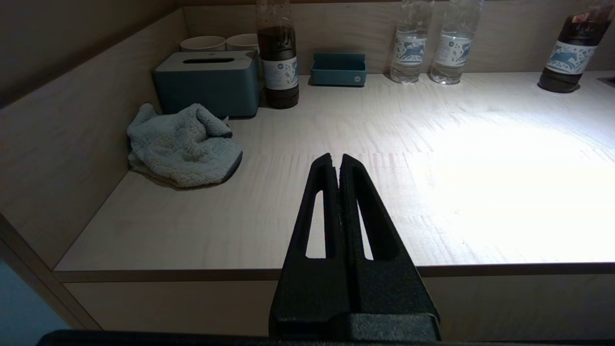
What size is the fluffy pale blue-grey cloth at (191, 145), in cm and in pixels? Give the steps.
Actual span ≈ 14.7 cm
Edges: (130, 145), (239, 146)
Span in pixels = √((239 - 130)² + (146 - 145)²) = 109 px
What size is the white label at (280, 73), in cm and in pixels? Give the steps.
Actual span ≈ 5.9 cm
Edges: (263, 75), (297, 72)
Span in pixels = √((297 - 263)² + (75 - 72)²) = 34 px
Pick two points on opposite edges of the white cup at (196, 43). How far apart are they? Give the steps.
Actual span ≈ 8.6 cm
Edges: (179, 44), (225, 42)
Span in pixels = √((225 - 179)² + (44 - 42)²) = 46 px
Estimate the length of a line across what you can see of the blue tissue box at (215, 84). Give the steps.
Actual span ≈ 16.7 cm
Edges: (155, 85), (258, 84)
Span in pixels = √((258 - 155)² + (85 - 84)²) = 103 px
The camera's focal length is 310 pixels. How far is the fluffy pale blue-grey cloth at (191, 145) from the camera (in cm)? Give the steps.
Distance = focal length × actual span / span in pixels = 310 × 14.7 / 109 = 41.8 cm
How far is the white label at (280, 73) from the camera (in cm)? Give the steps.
Distance = focal length × actual span / span in pixels = 310 × 5.9 / 34 = 53.8 cm
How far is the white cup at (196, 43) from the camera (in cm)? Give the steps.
Distance = focal length × actual span / span in pixels = 310 × 8.6 / 46 = 58.0 cm
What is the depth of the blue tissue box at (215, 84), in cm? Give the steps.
Distance = focal length × actual span / span in pixels = 310 × 16.7 / 103 = 50.3 cm
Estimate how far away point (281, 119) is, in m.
0.549
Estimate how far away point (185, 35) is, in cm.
63.3
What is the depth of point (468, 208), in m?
0.371
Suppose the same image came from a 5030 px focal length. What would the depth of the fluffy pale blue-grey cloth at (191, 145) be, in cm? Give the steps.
Distance = focal length × actual span / span in pixels = 5030 × 14.7 / 109 = 678.4 cm
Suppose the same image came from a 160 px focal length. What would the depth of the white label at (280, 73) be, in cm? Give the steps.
Distance = focal length × actual span / span in pixels = 160 × 5.9 / 34 = 27.8 cm
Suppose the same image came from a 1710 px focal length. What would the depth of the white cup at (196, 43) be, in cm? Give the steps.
Distance = focal length × actual span / span in pixels = 1710 × 8.6 / 46 = 319.7 cm
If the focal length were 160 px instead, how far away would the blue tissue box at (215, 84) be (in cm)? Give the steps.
Distance = focal length × actual span / span in pixels = 160 × 16.7 / 103 = 25.9 cm
